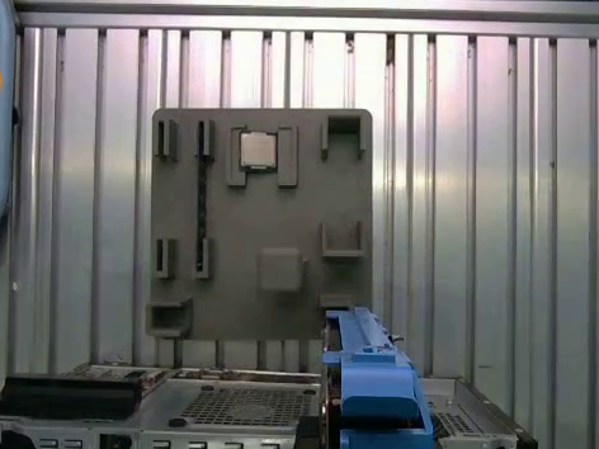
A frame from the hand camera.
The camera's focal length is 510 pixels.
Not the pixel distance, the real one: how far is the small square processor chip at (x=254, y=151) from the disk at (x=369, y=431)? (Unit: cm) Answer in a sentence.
Measured point to point, the small square processor chip at (x=254, y=151) and the disk at (x=369, y=431) are 37.9 centimetres apart.
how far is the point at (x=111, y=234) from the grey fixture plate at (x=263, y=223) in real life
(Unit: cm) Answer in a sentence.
Measured point to point, the grey fixture plate at (x=263, y=223) and the point at (x=111, y=234) are 14.8 centimetres apart.
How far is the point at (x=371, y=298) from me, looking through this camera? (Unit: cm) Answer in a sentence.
The distance between the lens and the point at (x=371, y=298) is 46.1 centimetres.
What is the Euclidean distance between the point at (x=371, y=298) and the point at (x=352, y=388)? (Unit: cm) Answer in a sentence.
distance from the point at (x=371, y=298) to the point at (x=352, y=388) is roughly 34.6 centimetres
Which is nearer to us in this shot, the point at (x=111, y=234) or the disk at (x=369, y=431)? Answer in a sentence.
The point at (x=111, y=234) and the disk at (x=369, y=431) differ in depth, and the closer of them is the disk at (x=369, y=431).
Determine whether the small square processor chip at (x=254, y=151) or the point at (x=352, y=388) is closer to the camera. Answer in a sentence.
Between the small square processor chip at (x=254, y=151) and the point at (x=352, y=388), the one more in the foreground is the point at (x=352, y=388).
